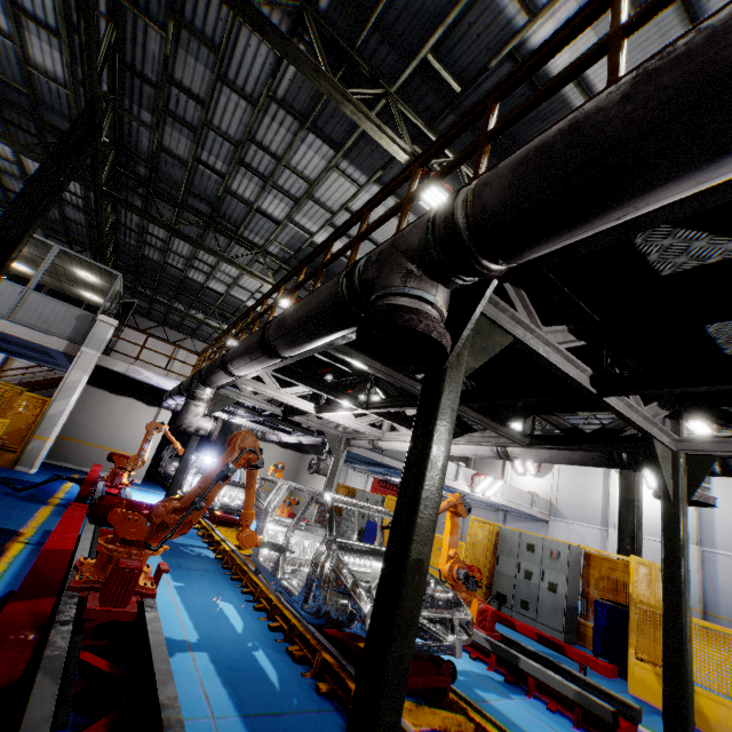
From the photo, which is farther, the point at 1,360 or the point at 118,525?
the point at 1,360

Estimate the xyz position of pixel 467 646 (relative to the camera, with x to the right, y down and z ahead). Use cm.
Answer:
(171, 475, 619)

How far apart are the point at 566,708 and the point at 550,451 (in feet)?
10.9

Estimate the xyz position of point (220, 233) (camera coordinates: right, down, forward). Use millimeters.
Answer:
(-5155, -4670, 12938)

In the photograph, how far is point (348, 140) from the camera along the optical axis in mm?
8227

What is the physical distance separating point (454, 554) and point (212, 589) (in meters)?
4.28

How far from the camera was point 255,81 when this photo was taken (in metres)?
7.57

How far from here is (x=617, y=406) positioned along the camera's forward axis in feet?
12.1

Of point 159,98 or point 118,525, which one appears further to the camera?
point 159,98

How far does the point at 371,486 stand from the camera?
32.2 m

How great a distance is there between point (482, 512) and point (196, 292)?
1090 inches

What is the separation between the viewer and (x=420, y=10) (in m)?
5.81

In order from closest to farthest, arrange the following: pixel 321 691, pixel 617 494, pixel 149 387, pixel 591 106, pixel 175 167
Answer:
pixel 591 106
pixel 321 691
pixel 175 167
pixel 149 387
pixel 617 494

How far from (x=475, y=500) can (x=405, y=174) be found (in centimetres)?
2726

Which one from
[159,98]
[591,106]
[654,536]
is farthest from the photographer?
[654,536]

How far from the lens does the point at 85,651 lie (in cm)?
306

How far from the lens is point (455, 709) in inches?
151

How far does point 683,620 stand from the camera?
149 inches

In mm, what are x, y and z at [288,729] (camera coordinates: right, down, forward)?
(-649, 3054, 3078)

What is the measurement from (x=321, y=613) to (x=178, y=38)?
1023cm

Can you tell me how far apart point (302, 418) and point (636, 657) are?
8.65 meters

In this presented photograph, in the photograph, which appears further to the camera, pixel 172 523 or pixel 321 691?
pixel 172 523

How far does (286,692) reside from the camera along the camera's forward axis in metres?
3.59
